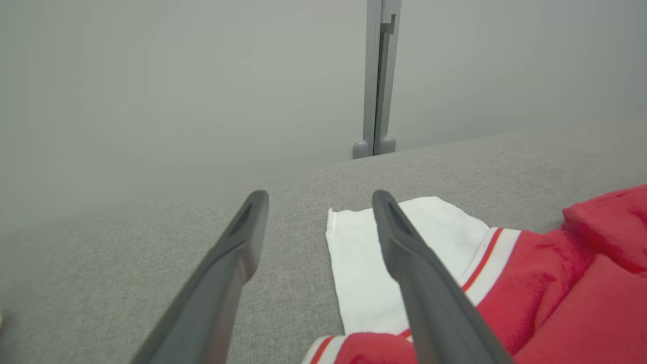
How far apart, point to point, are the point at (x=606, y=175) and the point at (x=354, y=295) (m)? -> 0.312 meters
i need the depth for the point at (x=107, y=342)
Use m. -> 0.170 meters
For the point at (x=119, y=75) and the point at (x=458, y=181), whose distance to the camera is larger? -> The point at (x=119, y=75)
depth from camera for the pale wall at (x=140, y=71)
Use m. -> 0.469 meters
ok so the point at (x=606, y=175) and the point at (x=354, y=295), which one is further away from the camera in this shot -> The point at (x=606, y=175)
